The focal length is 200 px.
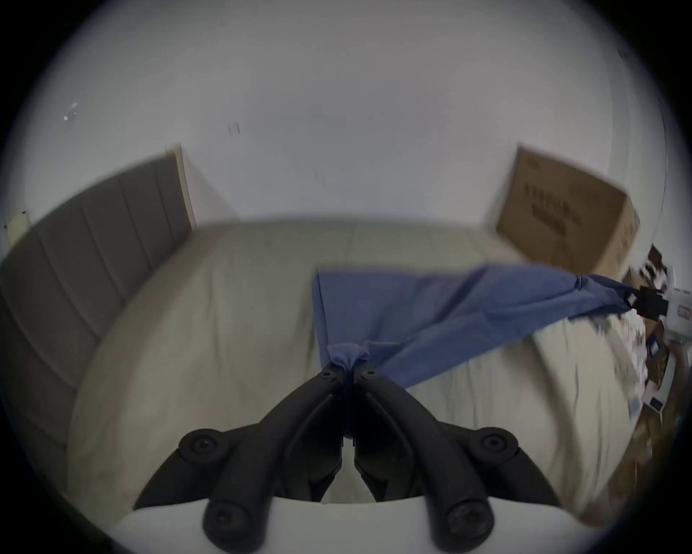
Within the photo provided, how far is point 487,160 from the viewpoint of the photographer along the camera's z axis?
686 mm

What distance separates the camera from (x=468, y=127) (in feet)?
1.96

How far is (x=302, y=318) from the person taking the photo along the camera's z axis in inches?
14.17

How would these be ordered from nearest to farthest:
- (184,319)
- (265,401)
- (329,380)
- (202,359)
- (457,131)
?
(329,380)
(265,401)
(202,359)
(184,319)
(457,131)

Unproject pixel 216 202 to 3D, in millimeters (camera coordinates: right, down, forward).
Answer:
(-560, -326, 732)

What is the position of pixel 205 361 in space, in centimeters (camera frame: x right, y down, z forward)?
(-22.9, 13.7, 26.6)

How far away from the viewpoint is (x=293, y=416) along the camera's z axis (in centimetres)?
6.1

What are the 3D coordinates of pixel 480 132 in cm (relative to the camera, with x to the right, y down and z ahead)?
(57.5, -62.3, 60.2)

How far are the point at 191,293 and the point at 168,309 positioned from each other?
0.07 meters

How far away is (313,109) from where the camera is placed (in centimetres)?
55.8

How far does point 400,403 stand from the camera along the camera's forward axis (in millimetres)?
69

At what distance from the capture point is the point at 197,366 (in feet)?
0.84

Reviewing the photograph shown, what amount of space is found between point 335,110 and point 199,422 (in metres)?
0.89

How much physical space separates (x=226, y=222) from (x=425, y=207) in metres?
0.84

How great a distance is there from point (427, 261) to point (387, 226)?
0.771ft

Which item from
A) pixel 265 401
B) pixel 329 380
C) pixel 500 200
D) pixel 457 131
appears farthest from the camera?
pixel 500 200

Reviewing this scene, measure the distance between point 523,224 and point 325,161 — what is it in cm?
91.6

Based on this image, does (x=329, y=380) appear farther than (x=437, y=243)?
No

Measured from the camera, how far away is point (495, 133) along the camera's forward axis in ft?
1.95

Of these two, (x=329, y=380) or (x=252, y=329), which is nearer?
(x=329, y=380)

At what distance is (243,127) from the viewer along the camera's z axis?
0.56 meters

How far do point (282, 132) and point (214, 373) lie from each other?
76.0 centimetres

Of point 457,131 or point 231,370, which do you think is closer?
point 231,370
